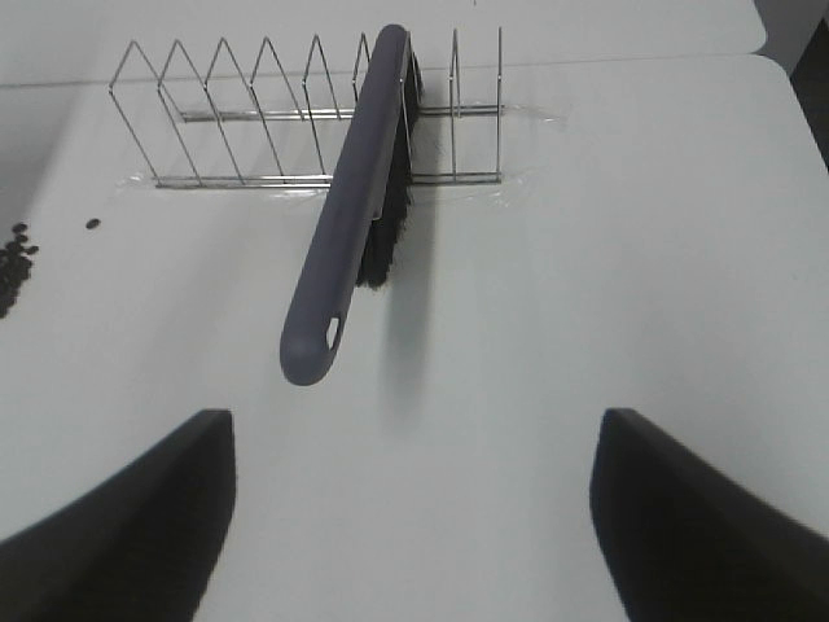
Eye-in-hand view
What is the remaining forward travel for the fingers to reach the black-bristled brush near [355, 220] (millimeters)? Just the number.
257

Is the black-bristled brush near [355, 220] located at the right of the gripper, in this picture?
no

